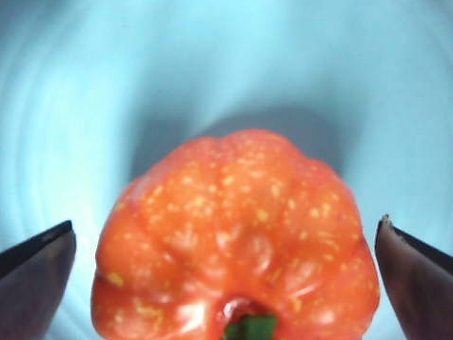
Measured from the fingertips in the gripper frame, the plate at <110, 43> lies 4.1 cm left, 5.3 cm up and 3.9 cm forward.
